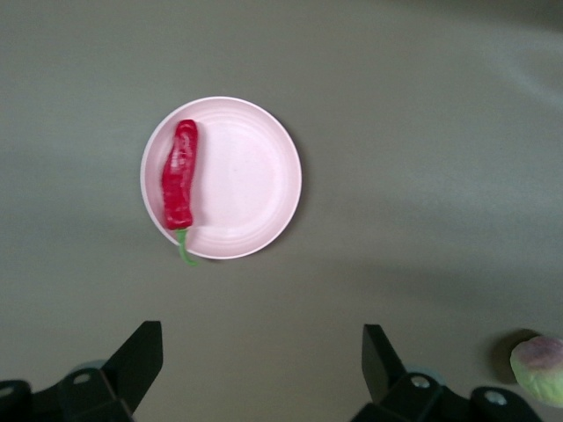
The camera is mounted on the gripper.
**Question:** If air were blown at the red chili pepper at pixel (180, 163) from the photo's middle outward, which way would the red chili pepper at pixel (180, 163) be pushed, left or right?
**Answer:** left

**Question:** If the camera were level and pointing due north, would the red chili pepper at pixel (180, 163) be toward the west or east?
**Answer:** west

